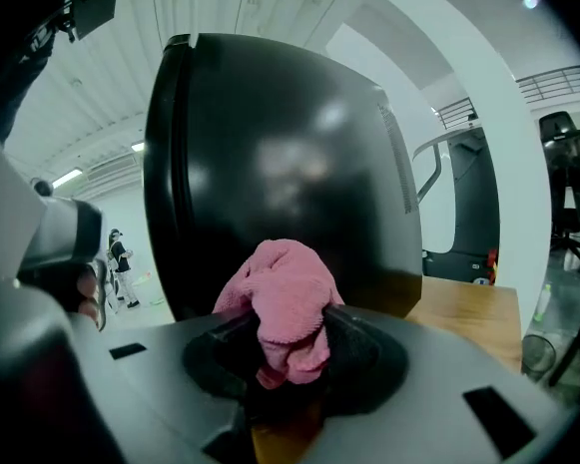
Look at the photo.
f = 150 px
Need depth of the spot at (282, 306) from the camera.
I'd say 8.2 centimeters.
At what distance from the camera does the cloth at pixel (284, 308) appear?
Around 8.1 centimeters.
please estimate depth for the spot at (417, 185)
Roughly 98.4 centimeters.
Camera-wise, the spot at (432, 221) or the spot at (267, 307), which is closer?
The spot at (267, 307) is closer to the camera.
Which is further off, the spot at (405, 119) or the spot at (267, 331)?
My answer is the spot at (405, 119).
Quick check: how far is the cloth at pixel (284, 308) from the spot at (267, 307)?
Close to 1.0 centimeters.
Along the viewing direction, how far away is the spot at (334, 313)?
8.2 centimeters.
